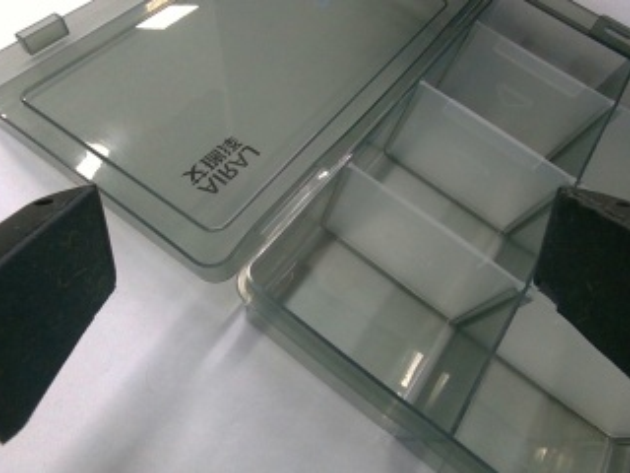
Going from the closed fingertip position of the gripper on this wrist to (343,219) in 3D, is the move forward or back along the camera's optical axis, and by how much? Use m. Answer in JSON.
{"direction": "forward", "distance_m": 0.046}

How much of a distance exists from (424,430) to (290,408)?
49 mm

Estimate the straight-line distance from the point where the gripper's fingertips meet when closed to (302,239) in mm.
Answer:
56

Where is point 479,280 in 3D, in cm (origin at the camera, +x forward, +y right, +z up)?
(13.3, 5.0, -1.4)

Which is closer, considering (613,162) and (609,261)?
(609,261)

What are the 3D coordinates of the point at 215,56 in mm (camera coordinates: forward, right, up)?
(199, -47, 85)

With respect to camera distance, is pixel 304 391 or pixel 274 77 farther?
pixel 274 77

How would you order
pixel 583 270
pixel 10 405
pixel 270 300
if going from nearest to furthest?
pixel 10 405
pixel 583 270
pixel 270 300

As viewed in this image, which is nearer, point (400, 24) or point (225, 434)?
point (225, 434)

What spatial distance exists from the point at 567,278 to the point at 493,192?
0.090 m

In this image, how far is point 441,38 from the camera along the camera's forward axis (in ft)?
0.561

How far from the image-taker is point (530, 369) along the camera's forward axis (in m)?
0.149

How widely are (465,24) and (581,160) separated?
0.232ft

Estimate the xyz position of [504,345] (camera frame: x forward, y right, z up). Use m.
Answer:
(0.149, 0.065, -0.038)

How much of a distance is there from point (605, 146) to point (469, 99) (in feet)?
0.192

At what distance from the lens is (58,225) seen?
0.226 feet

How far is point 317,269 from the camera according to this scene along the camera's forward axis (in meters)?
0.160

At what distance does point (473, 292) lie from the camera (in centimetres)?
13.8

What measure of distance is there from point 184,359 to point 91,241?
0.234ft

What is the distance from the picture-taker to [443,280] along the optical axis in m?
0.144

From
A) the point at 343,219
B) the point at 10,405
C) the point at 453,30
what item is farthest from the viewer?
the point at 453,30

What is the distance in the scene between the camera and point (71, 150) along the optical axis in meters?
0.163

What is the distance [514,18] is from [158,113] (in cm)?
17.2

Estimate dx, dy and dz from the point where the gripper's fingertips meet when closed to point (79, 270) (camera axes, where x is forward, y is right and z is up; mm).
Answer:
(-32, -42, -11)

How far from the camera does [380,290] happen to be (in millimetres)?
161

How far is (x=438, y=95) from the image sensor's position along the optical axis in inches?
5.98

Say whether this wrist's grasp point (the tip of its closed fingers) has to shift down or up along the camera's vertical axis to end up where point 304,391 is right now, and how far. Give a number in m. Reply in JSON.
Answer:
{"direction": "down", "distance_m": 0.056}
